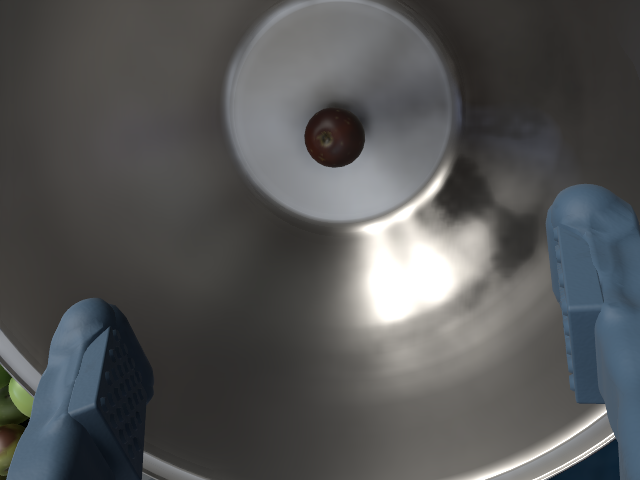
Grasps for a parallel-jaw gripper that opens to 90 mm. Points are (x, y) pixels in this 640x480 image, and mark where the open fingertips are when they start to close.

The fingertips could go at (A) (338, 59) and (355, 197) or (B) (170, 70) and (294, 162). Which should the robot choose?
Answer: A

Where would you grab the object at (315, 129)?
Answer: [[292, 105], [382, 158]]

